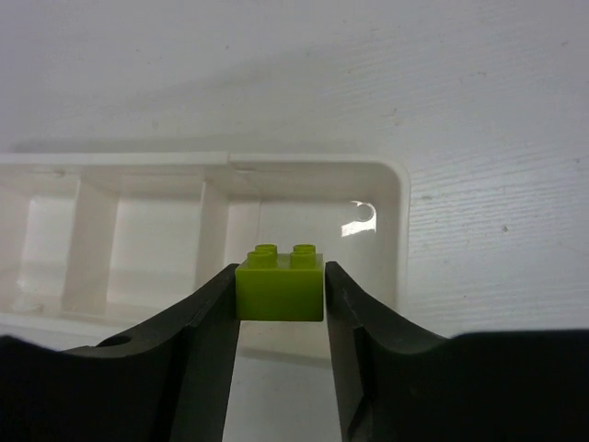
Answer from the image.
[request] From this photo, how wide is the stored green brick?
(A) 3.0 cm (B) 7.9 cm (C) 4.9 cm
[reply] (A)
